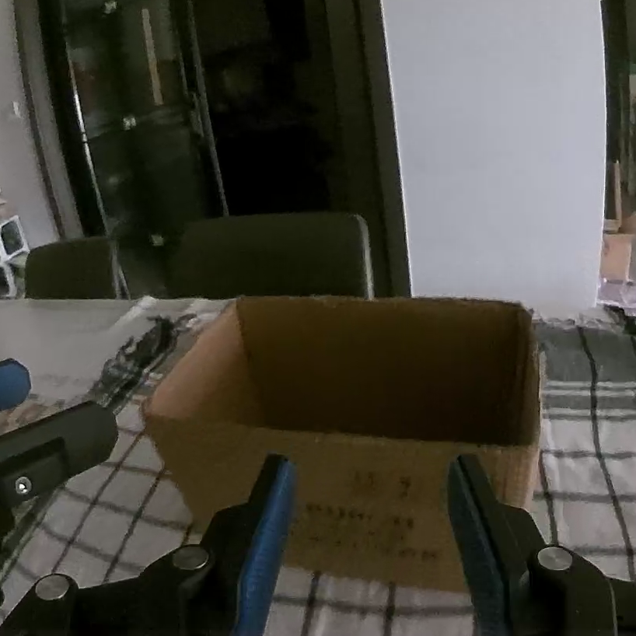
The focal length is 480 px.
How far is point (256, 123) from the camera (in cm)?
151.7
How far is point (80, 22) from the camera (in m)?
1.349
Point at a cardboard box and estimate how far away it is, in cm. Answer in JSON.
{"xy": [370, 393], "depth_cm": 39.4}
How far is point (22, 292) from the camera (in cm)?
183.0
